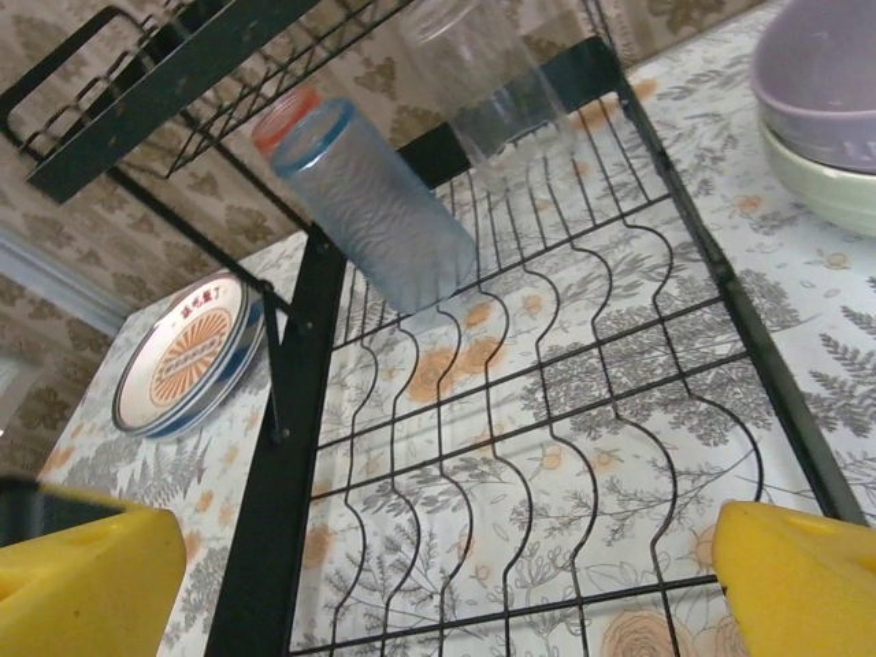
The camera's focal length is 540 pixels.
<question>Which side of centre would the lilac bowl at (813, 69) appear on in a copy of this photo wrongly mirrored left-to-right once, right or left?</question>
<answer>left</answer>
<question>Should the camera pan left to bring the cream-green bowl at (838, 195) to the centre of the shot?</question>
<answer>no</answer>
